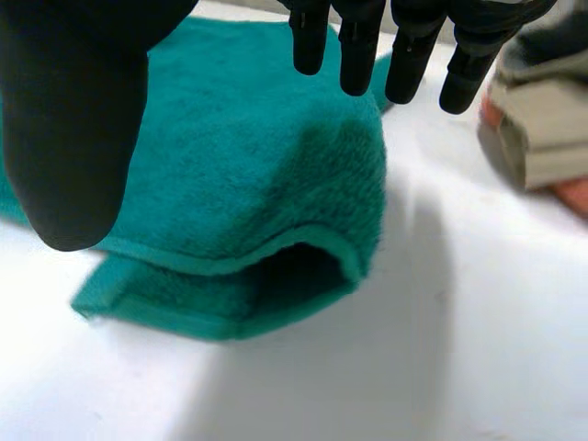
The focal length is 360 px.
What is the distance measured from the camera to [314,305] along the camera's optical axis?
0.147 metres

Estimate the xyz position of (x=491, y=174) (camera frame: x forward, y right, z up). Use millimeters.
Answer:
(251, 140, 30)

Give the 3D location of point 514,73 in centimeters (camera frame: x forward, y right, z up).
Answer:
(27.8, 17.3, 11.2)

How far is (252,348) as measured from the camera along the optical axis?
0.131 m

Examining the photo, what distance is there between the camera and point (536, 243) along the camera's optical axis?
19.5cm

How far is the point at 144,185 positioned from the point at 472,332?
170mm

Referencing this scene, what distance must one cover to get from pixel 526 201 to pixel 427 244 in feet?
0.304

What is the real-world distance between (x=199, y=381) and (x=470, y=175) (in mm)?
216

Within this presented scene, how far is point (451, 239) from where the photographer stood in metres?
0.191

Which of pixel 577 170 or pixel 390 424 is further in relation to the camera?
pixel 577 170

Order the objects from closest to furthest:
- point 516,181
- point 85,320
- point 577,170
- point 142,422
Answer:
point 142,422 < point 85,320 < point 577,170 < point 516,181

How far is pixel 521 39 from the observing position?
12.11 inches

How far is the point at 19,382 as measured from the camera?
0.118m

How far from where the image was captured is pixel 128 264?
0.497ft

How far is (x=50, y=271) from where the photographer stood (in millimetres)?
151

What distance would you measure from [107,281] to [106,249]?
0.057 feet

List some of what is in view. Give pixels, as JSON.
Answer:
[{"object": "towel", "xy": [240, 175]}]
